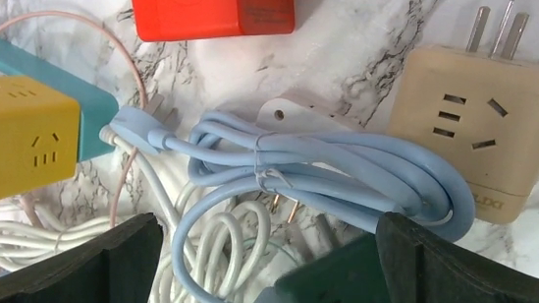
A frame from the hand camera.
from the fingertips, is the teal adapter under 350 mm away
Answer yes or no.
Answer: Yes
